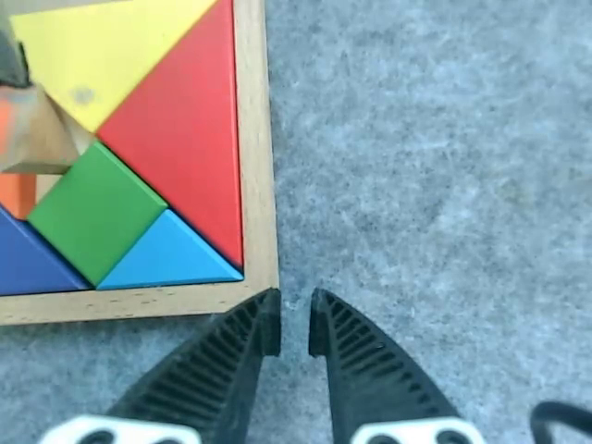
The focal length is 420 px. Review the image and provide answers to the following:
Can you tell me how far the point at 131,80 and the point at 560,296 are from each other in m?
0.159

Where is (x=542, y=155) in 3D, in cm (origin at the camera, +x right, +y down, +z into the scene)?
(7.7, -2.2, 13.7)

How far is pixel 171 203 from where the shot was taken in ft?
0.457

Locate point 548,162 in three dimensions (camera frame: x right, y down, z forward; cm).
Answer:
(7.8, -2.0, 13.6)

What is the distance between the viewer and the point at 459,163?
140 millimetres

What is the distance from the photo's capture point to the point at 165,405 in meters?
0.078

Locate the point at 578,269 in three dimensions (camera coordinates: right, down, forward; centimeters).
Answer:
(8.6, 1.5, 13.3)

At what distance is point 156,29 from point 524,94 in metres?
0.128

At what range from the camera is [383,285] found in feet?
0.453

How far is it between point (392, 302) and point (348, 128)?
0.202 ft

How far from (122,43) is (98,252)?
7.4cm

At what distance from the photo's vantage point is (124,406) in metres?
0.078

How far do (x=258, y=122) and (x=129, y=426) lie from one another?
10.0cm

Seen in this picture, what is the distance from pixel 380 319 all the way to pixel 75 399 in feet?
0.350

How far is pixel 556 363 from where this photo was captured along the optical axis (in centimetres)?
13.0

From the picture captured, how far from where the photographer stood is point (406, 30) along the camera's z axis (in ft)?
0.488

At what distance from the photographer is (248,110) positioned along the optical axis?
142 millimetres

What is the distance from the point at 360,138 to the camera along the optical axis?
0.145 meters
